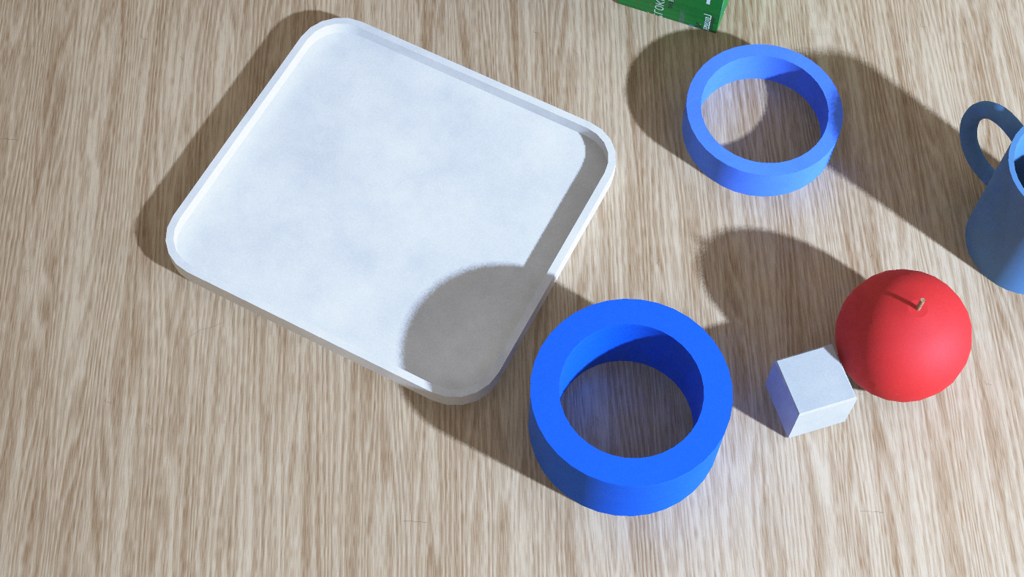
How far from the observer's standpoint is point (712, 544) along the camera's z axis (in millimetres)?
808

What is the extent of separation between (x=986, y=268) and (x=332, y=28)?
42.0cm

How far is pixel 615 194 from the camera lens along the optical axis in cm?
90.4

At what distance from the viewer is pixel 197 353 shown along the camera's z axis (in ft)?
2.81

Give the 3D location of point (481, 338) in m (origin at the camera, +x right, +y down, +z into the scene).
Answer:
(-0.017, 0.028, 0.858)

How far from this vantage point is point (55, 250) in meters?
0.88

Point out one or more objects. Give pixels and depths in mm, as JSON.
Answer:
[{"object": "tray", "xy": [394, 209], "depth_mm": 895}, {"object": "mug", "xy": [998, 200], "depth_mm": 835}]

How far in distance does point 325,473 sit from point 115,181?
22.7 centimetres

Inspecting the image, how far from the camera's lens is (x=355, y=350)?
33.22 inches

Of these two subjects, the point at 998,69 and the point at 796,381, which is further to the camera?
the point at 998,69

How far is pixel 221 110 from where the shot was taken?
92.9 cm

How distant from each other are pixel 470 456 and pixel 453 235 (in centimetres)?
13.6

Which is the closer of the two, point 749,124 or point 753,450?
point 753,450

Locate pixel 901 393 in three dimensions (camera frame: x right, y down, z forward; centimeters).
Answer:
(20.7, 5.6, 80.9)

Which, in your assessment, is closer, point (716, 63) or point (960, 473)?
point (960, 473)

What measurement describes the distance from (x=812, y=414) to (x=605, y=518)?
0.12 m

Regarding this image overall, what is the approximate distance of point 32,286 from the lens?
0.87 metres

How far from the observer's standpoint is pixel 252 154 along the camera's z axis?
0.91 metres
